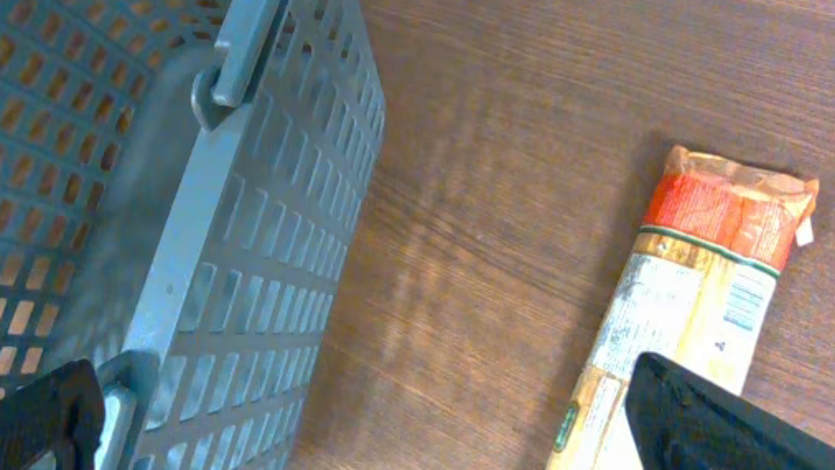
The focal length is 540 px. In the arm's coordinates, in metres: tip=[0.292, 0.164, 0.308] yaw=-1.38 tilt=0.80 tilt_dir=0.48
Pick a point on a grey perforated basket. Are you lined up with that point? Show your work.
Grey perforated basket: at (73, 228)
Going straight down, the gripper lands at: (488, 371)
Error right in the picture ~ -0.333 m
Error up in the picture ~ 0.111 m
Picture right, in the arm's axes = (cos(yaw), sin(yaw)) = (cos(-1.38), sin(-1.38)) = (0.190, -0.982)
Picture up, in the arm's axes = (-sin(yaw), cos(yaw)) = (0.982, 0.190)
Move = error right * picture right + error up * picture up = -0.333 * (0.190, -0.982) + 0.111 * (0.982, 0.190) = (0.046, 0.348) m
Goal = tip + move = (0.292, 0.164) + (0.046, 0.348) = (0.338, 0.512) m
Length of the move = sqrt(0.046**2 + 0.348**2) = 0.351 m
Lined up (within 0.02 m)? 0.351 >= 0.02, so no
